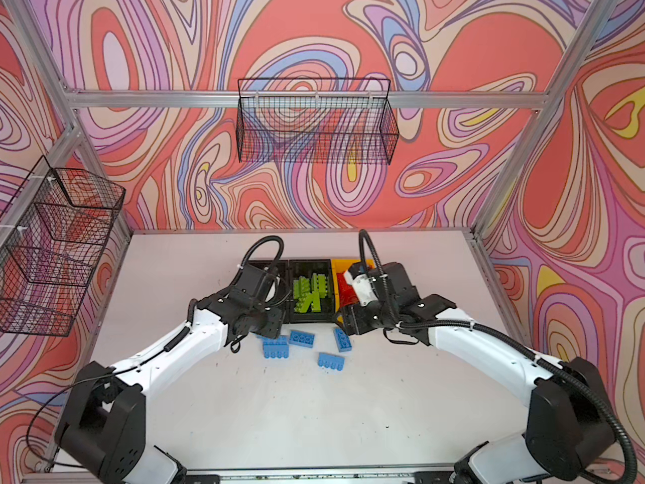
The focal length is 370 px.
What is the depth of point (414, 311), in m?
0.622
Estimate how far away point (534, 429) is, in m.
0.463
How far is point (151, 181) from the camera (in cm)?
112.9
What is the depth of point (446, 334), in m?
0.577
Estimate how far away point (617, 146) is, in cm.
75.4
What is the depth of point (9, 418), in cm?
73.8
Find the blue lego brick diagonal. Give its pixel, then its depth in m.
(327, 359), 0.920 m
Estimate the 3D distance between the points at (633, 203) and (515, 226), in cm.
38.6
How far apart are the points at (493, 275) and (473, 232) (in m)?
0.177
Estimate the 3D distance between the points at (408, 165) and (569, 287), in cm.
52.4
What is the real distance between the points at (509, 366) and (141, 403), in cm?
47.2
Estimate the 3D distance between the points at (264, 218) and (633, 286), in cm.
94.8
